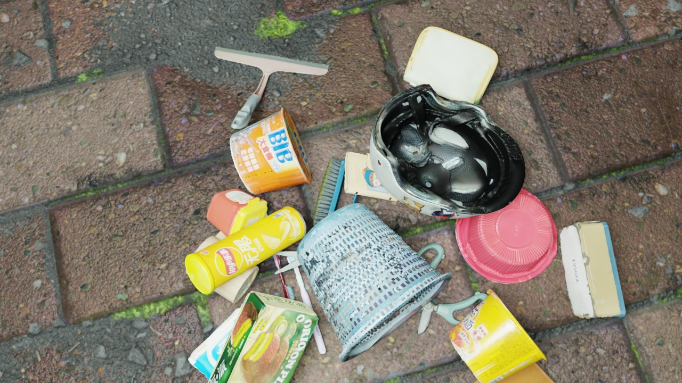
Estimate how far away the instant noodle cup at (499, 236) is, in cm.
90.8
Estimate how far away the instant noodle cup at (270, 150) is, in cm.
91.4
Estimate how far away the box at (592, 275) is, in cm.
87.6
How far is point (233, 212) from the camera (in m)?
0.87
